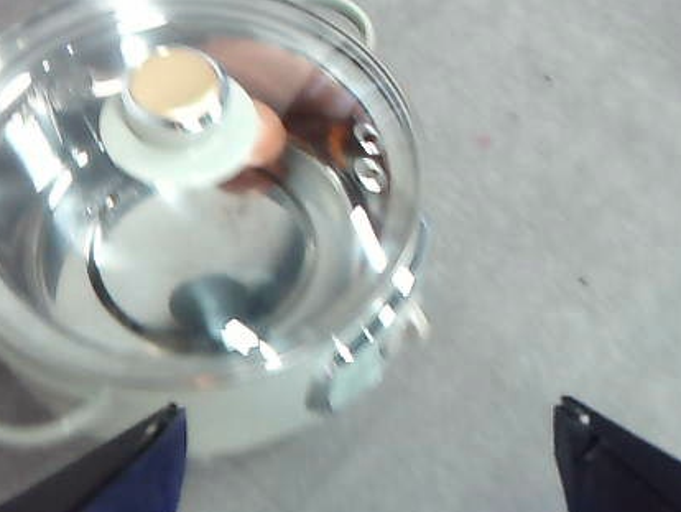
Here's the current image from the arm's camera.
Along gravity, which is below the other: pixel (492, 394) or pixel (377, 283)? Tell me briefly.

Of pixel (492, 394) and pixel (377, 283), pixel (492, 394) is lower.

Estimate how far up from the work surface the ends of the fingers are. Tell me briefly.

To bring its tips level with the work surface, the hand must descend 0.326 meters.

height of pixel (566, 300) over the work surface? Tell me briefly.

Measured up from the work surface, pixel (566, 300) is at 0.000 meters.

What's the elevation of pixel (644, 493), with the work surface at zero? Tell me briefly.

Relative to the work surface, the height of pixel (644, 493) is 0.377 meters.

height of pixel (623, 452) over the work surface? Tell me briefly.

Pixel (623, 452) is 0.371 meters above the work surface.

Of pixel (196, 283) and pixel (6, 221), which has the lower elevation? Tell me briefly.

The one that's lower is pixel (196, 283).

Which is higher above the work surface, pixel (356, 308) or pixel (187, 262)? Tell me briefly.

Of pixel (356, 308) and pixel (187, 262), pixel (356, 308) is higher.

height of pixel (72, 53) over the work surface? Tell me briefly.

Pixel (72, 53) is 0.131 meters above the work surface.

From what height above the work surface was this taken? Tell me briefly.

The camera is 0.456 meters above the work surface.

